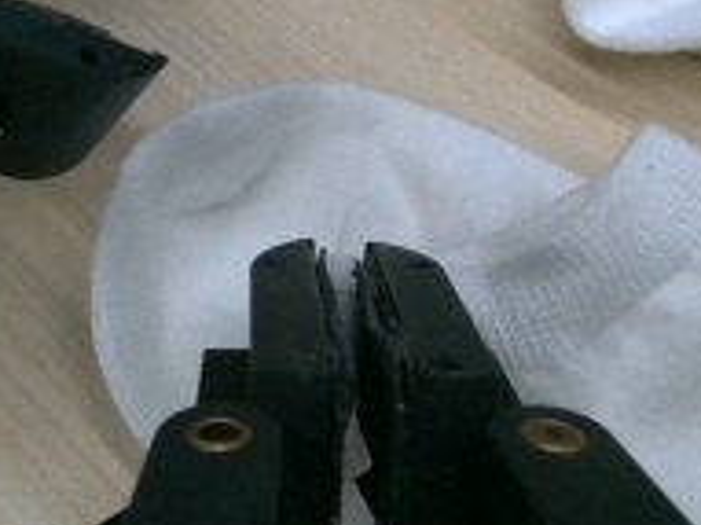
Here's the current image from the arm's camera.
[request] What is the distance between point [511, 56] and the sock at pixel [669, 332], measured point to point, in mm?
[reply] 65
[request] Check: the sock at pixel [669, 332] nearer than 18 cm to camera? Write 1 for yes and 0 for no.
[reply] 1
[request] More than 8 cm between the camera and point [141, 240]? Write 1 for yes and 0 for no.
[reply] 1
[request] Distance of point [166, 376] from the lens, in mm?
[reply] 102
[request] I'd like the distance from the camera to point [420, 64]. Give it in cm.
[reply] 15.0
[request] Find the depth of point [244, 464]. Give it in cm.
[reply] 6.3
